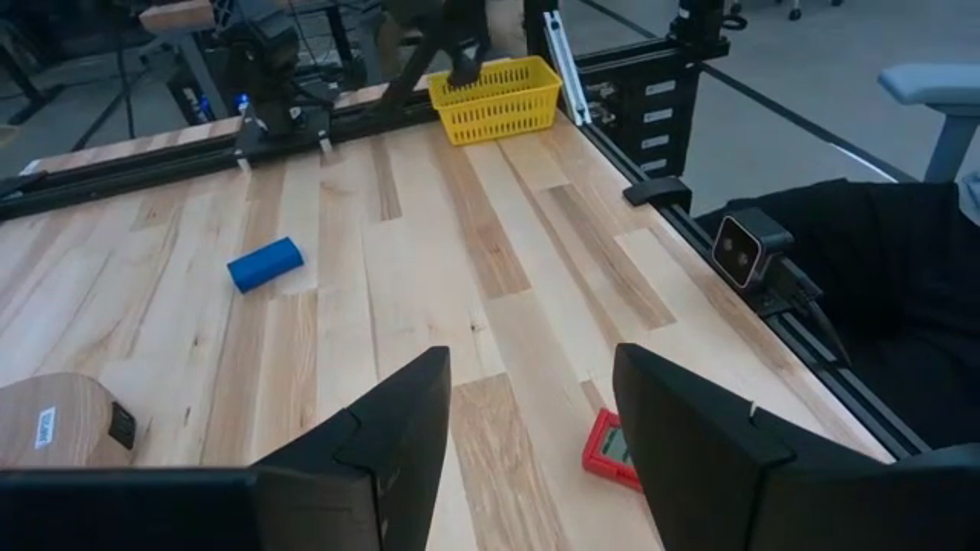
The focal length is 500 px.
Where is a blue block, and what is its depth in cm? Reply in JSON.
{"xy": [264, 265], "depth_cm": 45.3}
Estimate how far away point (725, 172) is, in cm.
208.6
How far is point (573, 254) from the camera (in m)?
0.436
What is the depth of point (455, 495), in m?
0.287
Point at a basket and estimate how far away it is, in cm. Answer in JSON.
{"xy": [498, 107], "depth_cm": 59.2}
